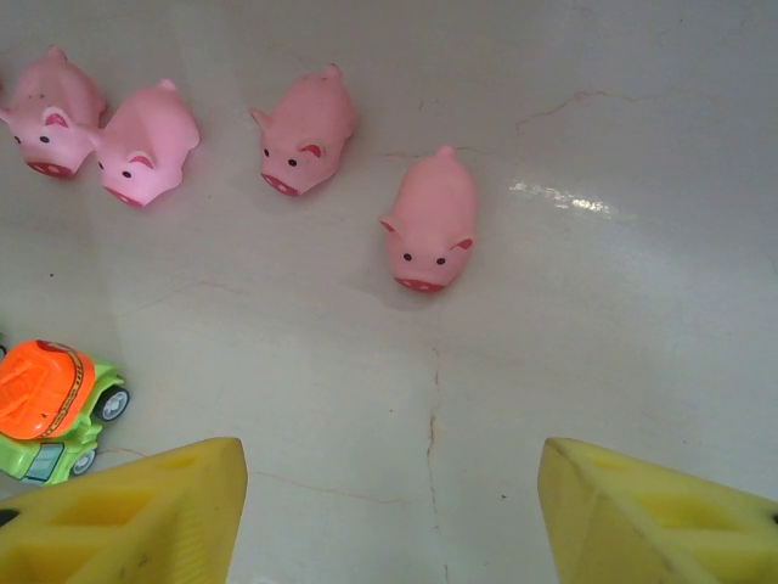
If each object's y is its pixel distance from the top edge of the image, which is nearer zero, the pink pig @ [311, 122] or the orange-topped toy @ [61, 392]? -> the pink pig
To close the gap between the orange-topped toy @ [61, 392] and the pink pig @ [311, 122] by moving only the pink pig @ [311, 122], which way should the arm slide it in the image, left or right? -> left
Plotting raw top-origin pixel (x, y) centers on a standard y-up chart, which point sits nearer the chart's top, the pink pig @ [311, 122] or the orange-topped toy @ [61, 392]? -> the orange-topped toy
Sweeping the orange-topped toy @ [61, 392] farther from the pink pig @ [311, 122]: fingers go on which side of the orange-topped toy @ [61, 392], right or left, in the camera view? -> right
